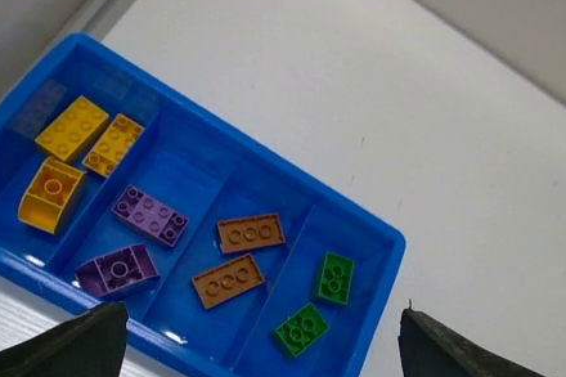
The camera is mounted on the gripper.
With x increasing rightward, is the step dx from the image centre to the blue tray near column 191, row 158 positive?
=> No.
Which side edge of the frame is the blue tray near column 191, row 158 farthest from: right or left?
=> Right.
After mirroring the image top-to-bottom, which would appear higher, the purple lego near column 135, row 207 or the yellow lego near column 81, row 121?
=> The purple lego.
